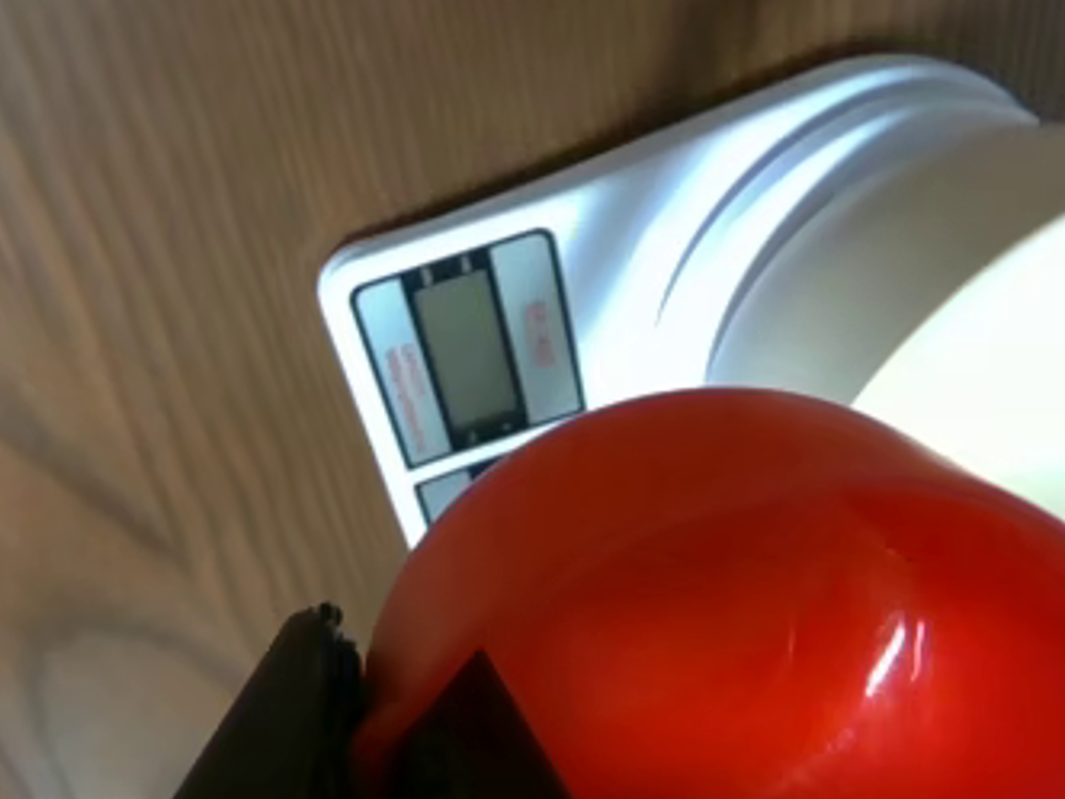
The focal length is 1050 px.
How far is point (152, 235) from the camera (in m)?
0.258
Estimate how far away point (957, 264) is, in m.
0.213
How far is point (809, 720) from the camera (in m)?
0.107
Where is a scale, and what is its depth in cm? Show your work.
Position in the image: (524, 309)
Opposite edges: (359, 406), (985, 80)
Apparent size = √((985 − 359)² + (406 − 80)²) = 706 px
Actual size ≈ 19.5 cm
Distance from the camera = focal length × actual size ÷ apparent size = 1050 × 19.5 ÷ 706 = 29.0 cm
